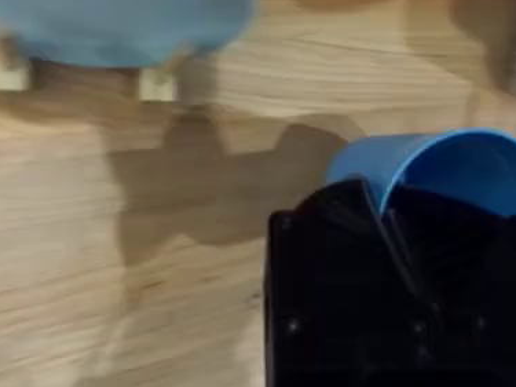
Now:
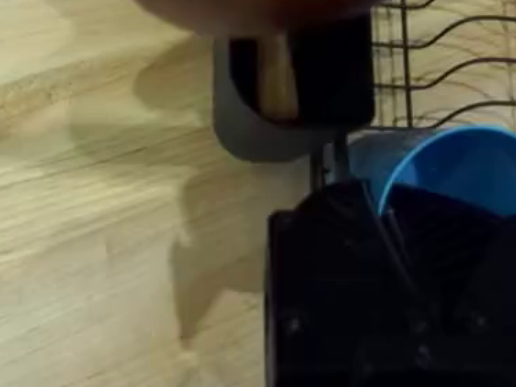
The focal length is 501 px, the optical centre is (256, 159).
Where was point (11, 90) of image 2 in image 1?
out of view
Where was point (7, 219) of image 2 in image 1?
[348, 76]
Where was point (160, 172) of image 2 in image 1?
[449, 79]
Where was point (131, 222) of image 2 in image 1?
[424, 110]
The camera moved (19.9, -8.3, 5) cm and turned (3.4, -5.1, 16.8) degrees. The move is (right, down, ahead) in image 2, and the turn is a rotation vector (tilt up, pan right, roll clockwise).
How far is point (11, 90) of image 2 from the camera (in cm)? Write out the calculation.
Match in image 1: out of view, so can't triangulate
Depth ≈ 27.3 cm
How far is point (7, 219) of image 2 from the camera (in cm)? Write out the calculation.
Match in image 1: (348, 76)
Lens distortion: small
Without the rotation = (348, 76) rotated by (-3.4, 5.1, -16.8) degrees = (369, 75)
Parallax in x = 369 − 7 = 362 px
Pixels from centre = 369 − 256 = 113 px
Depth = (focal length × move right − pixels from centre × move ahead) / parallax = (501 × 19.9 − 113 × 5) / 362 = (9969.9 − 565) / 362 = 9404.9 / 362 = 26.0 cm
